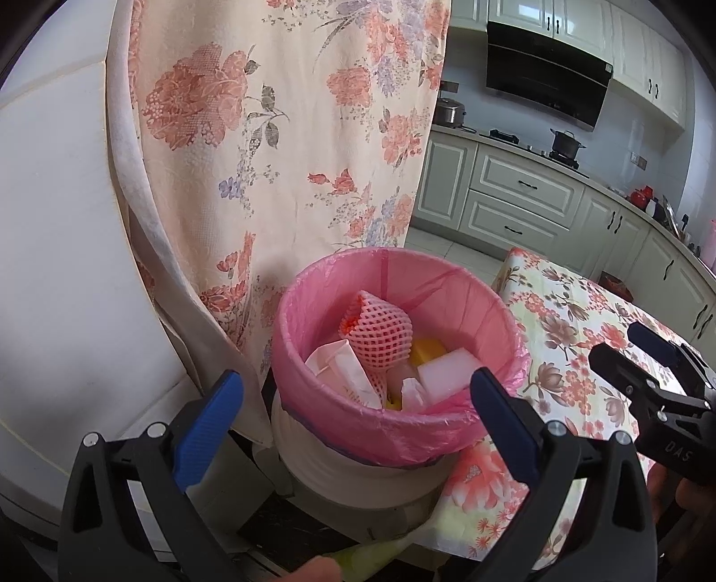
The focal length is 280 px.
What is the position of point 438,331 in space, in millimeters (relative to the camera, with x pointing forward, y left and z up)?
(377, -117, -53)

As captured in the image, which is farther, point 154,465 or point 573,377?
point 573,377

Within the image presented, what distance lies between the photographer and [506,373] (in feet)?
0.673

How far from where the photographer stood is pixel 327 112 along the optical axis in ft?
1.025

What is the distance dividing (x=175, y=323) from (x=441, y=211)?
73.10 inches

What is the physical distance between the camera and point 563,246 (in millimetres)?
1420

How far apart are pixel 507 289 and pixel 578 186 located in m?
1.471

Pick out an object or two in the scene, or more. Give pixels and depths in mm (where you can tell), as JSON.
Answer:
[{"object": "pink liner", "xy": [331, 412], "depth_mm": 186}, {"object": "tall white appliance", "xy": [58, 269]}, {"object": "white block", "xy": [448, 370], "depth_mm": 289}, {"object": "pink foam fruit net", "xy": [381, 331]}, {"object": "floral-covered table", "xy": [577, 340], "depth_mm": 339}, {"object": "floral cloth", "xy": [287, 134], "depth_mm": 281}]

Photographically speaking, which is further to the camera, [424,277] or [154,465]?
[424,277]

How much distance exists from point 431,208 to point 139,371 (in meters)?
1.922

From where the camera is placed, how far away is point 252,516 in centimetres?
55.9

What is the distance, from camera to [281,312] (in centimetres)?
23.9

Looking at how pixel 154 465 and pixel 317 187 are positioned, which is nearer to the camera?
pixel 154 465

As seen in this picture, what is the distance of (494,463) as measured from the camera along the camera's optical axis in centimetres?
20.9

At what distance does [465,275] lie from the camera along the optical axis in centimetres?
31.9

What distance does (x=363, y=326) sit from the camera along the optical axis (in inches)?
12.96

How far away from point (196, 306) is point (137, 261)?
2.77 inches

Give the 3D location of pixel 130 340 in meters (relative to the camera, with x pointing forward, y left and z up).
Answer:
(0.177, 0.195, -0.040)
